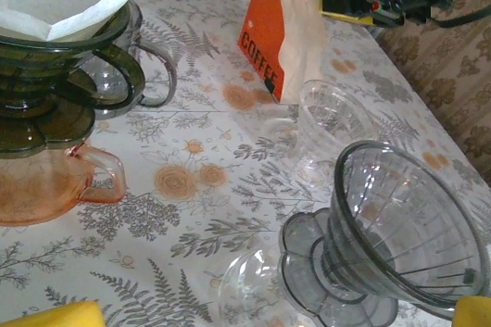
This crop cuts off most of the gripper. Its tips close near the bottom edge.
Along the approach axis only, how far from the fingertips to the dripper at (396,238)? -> approx. 5.2 inches
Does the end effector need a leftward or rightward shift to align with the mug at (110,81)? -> left
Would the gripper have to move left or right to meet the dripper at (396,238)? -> right
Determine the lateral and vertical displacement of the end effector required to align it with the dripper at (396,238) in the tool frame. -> 3.2 inches right, 2.6 inches down
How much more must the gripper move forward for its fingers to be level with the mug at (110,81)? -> approx. 10.1 inches
